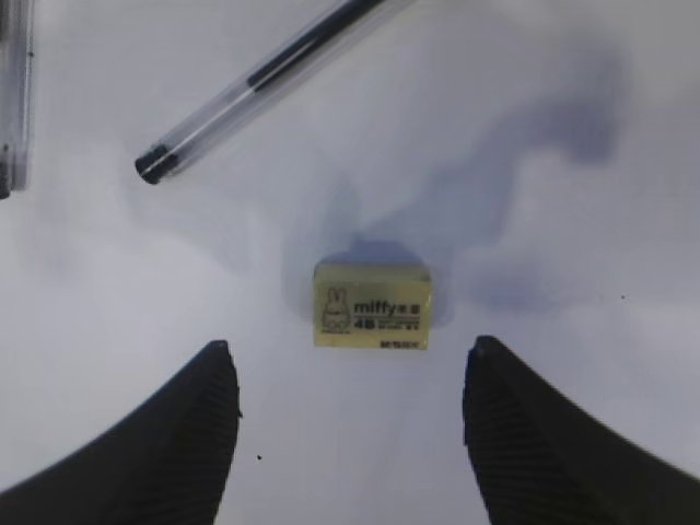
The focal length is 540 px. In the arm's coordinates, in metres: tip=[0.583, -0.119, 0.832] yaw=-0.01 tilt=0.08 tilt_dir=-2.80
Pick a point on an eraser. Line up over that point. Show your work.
Eraser: pixel (372, 307)
Going straight down, the gripper lands at: (352, 296)
Gap right in the image ≈ 0.005 m
Gap up in the image ≈ -0.004 m
Image right, in the arm's axes = (cos(yaw), sin(yaw)) = (cos(-0.01), sin(-0.01)) = (1.000, -0.010)
Image up, in the arm's axes = (-sin(yaw), cos(yaw)) = (0.010, 1.000)
Move = gap right * image right + gap up * image up = 0.005 * (1.000, -0.010) + (-0.004) * (0.010, 1.000) = (0.005, -0.004) m
New position = tip + move = (0.583, -0.119) + (0.005, -0.004) = (0.588, -0.123) m
Length of the move = sqrt(0.005^2 + (-0.004)^2) = 0.006 m
Lined up before the move (within 0.02 m)? 0.006 < 0.02, so yes
